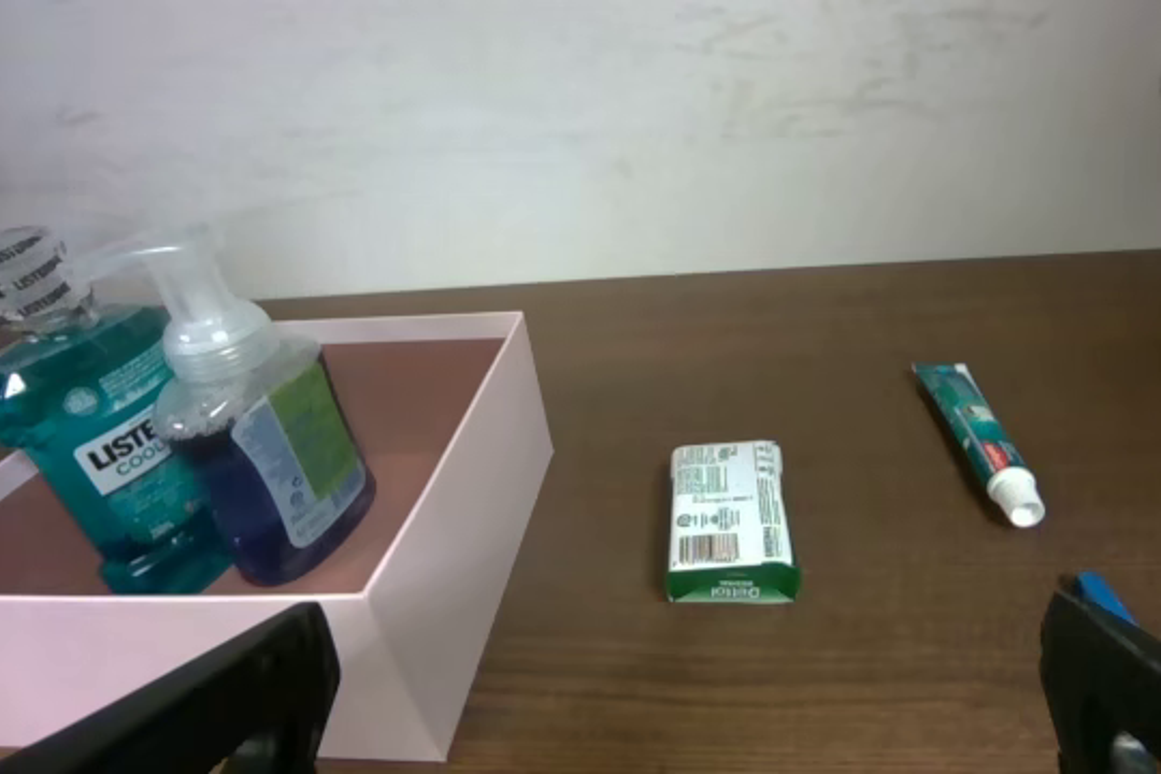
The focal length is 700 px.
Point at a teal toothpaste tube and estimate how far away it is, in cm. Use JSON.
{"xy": [944, 377], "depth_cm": 42.0}
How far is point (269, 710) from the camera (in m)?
0.08
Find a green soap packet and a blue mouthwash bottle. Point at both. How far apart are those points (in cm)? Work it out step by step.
Green soap packet: pixel (729, 566), depth ≈ 29.1 cm
Blue mouthwash bottle: pixel (76, 379), depth ≈ 28.5 cm
Difference across the image ≈ 28.1 cm
Depth difference = 29.1 - 28.5 = 0.6 cm
Distance = √(difference across the image² + depth difference²) = √(28.1² + 0.6²) = 28.1 cm
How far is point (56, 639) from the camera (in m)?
0.22
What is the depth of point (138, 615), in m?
0.21
